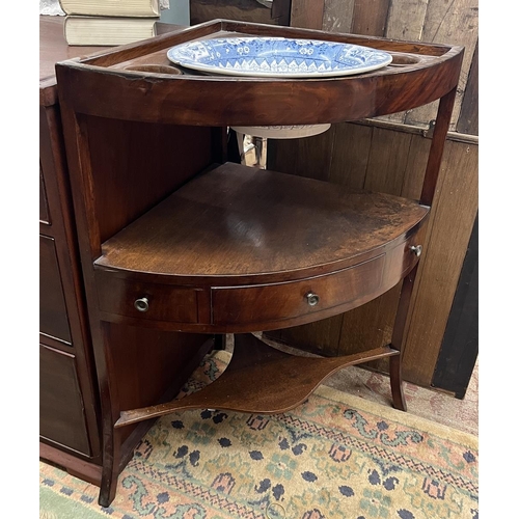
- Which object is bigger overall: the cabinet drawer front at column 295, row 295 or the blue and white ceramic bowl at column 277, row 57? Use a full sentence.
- Setting the cabinet drawer front at column 295, row 295 against the blue and white ceramic bowl at column 277, row 57, the bigger one is the blue and white ceramic bowl.
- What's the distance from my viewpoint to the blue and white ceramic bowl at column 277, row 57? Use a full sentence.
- The blue and white ceramic bowl at column 277, row 57 has a depth from the camera of 4.5 ft.
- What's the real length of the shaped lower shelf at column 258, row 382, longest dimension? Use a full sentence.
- The span of the shaped lower shelf at column 258, row 382 along its longest direction is 1.8 ft.
